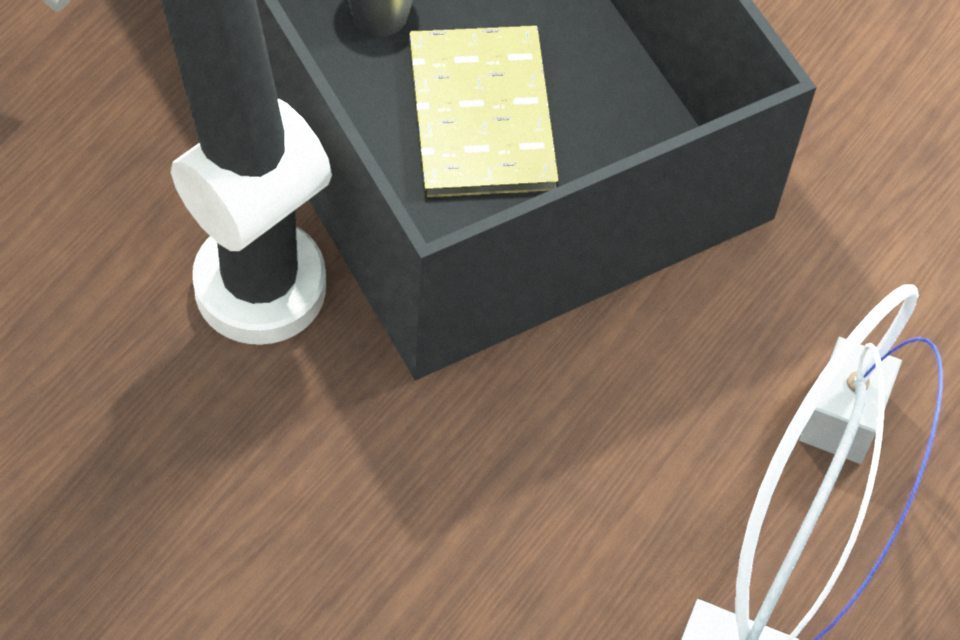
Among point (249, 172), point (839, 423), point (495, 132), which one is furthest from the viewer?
point (495, 132)

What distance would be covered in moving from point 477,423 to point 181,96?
46.8 cm

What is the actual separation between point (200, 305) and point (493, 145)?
335 mm

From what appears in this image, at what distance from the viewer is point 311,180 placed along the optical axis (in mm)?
1814

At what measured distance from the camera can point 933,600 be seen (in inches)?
73.81

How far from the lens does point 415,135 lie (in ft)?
6.866

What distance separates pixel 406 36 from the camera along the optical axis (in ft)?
7.064

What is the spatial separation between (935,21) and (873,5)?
0.219 feet

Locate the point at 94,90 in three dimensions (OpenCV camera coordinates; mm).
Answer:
(-387, -230, 2104)

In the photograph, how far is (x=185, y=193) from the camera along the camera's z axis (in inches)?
71.95

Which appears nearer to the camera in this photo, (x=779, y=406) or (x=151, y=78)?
(x=779, y=406)

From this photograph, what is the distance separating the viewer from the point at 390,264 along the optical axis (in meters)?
1.868

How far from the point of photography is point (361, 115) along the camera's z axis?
6.894 feet

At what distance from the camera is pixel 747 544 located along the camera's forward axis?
1.597 meters

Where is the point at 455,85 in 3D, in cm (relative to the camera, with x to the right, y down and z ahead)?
(-2.5, -23.5, 210.5)

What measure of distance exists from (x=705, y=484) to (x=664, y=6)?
1.597 feet

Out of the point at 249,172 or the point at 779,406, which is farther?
the point at 779,406

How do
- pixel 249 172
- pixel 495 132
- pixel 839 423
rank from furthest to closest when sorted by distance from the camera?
pixel 495 132 > pixel 839 423 > pixel 249 172

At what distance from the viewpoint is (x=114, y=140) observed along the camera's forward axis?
2075 millimetres

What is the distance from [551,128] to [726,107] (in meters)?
0.181

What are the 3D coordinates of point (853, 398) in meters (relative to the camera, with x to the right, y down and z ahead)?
(0.338, 0.071, 1.895)

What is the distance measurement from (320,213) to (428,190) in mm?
108

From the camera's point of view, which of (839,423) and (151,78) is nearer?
(839,423)
